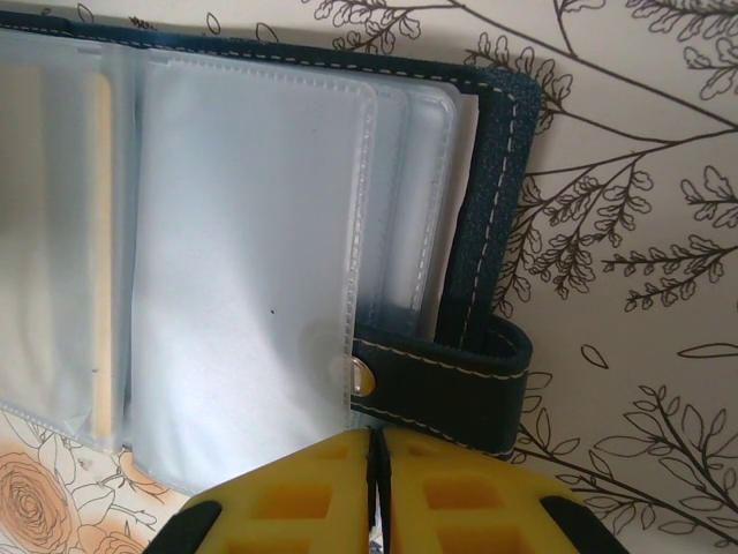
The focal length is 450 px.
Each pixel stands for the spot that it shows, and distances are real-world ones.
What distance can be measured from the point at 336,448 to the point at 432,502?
20mm

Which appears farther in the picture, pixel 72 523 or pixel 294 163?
pixel 72 523

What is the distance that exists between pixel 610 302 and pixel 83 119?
0.364 feet

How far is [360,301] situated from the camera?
0.08 metres

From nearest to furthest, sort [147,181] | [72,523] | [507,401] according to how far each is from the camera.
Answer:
[507,401] → [147,181] → [72,523]

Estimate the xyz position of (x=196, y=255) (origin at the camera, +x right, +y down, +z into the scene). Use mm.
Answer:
(-36, -4, 92)

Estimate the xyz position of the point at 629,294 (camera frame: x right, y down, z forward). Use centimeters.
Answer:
(4.4, 0.3, 7.7)

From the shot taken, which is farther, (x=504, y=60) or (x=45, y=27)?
(x=45, y=27)

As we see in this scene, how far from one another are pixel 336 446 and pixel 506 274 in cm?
4.4

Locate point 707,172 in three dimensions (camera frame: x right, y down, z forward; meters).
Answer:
(0.053, -0.016, 0.070)

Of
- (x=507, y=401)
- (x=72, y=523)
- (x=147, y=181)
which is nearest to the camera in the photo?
(x=507, y=401)

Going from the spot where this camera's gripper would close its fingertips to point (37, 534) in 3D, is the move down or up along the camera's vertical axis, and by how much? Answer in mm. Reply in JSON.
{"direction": "down", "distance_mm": 49}

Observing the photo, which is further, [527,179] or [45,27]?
[45,27]

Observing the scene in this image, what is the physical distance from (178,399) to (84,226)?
4.5cm

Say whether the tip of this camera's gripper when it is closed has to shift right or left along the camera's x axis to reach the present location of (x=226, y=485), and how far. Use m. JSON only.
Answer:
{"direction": "left", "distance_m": 0.023}

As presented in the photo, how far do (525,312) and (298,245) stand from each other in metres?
0.04

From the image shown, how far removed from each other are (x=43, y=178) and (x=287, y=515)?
93 millimetres

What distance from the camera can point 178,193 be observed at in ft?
0.30

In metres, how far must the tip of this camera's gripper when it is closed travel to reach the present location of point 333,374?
0.02

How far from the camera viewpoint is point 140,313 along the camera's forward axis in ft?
0.33

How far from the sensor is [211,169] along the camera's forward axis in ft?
0.29

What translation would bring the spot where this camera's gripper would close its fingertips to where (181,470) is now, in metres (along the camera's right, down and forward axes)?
(-0.048, 0.012, 0.016)

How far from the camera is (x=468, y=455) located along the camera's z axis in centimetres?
7.6

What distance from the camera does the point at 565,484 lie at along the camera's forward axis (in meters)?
0.09

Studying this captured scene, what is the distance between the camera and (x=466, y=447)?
0.08 metres

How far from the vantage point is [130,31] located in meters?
0.10

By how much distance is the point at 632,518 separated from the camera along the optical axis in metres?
0.08
